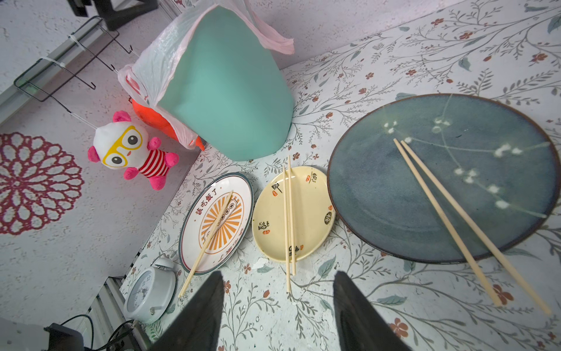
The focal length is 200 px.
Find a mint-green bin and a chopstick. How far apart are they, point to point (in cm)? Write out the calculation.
Mint-green bin: pixel (228, 96), depth: about 32.3 cm
Chopstick: pixel (491, 293), depth: about 15.3 cm
Gap across the image: about 32.1 cm
Depth gap = 32.3 - 15.3 = 17.0 cm
Straight-line distance = sqrt(gap across the image^2 + depth gap^2) = sqrt(32.1^2 + 17.0^2) = 36.3 cm
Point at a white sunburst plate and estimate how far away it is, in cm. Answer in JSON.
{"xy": [209, 202], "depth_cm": 46.4}
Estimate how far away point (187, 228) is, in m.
0.442
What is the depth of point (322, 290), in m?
0.248
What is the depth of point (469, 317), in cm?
17.4
